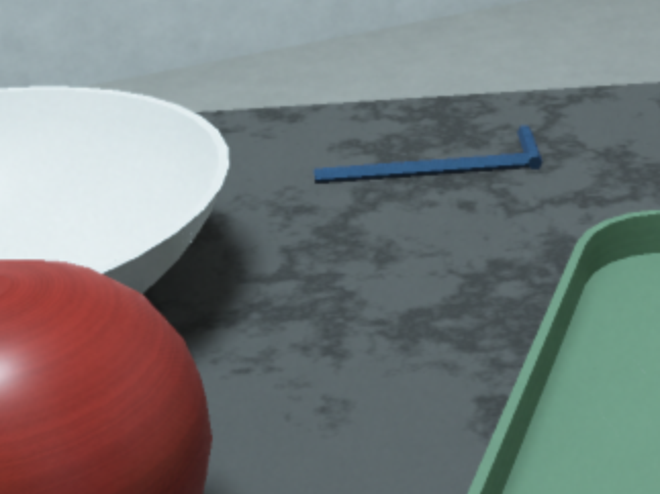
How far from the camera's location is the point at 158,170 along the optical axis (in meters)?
0.46

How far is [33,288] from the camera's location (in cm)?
27.9

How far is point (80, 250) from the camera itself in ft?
1.50

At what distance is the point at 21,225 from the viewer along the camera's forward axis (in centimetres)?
47.9

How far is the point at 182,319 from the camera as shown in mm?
418

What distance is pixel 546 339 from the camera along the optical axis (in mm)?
357

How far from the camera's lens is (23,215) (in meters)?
0.48
